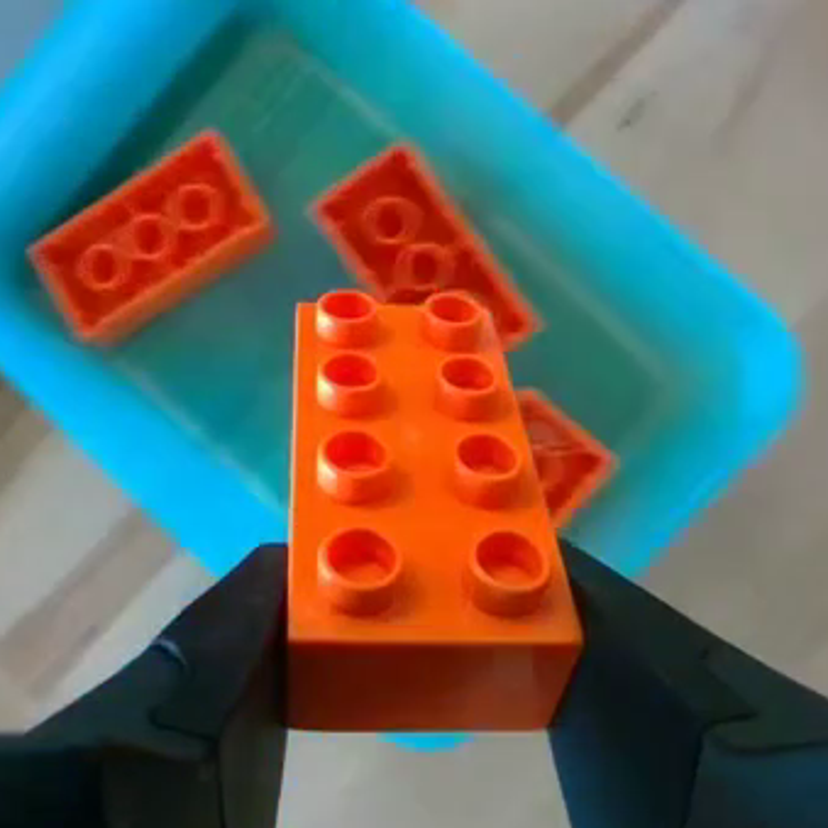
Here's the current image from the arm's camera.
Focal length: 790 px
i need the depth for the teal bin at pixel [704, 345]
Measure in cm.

around 20.3 centimetres

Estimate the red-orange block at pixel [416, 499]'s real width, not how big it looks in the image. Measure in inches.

around 1.2 inches

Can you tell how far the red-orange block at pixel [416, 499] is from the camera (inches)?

around 3.8 inches

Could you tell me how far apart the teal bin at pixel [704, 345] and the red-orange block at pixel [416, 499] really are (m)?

around 0.141 metres

